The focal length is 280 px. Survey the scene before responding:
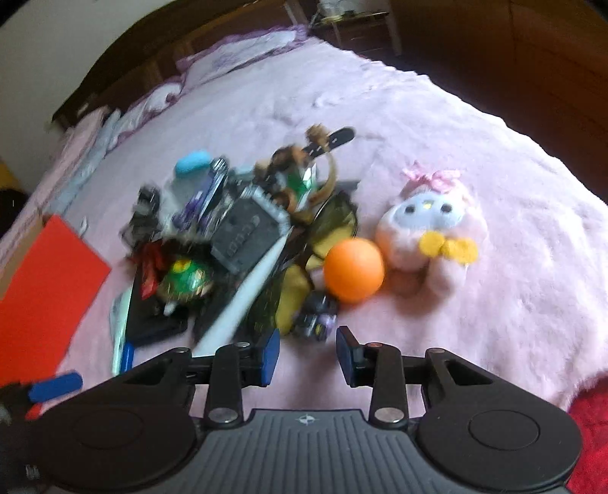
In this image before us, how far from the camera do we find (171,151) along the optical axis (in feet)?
1.910

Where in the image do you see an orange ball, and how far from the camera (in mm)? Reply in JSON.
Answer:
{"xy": [353, 269], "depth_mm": 176}

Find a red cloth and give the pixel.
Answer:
[592,429]

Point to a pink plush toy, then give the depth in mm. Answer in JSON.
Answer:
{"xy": [433, 224], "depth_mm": 162}

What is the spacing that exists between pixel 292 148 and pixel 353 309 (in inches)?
5.18

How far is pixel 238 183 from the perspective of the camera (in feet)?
0.687

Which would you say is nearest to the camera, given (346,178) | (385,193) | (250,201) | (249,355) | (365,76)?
(249,355)

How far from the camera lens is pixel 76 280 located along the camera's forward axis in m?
0.284

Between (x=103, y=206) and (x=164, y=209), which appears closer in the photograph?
(x=164, y=209)

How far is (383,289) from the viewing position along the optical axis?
18.9cm

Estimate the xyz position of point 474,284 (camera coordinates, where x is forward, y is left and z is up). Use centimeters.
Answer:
(16.3, -10.9, -1.2)

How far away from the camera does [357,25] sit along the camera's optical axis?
1.145 meters

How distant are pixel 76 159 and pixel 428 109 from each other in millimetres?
1610

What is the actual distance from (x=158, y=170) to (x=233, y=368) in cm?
59.9

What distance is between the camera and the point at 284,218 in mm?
199

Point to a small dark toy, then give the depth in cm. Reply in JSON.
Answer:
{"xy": [317, 319], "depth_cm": 17.7}

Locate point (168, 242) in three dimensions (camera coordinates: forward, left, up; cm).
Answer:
(22.6, 12.2, 2.1)

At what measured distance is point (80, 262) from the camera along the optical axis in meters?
0.287

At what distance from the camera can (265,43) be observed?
3.805ft

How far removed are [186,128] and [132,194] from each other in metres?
0.284

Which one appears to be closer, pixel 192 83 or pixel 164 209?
pixel 164 209
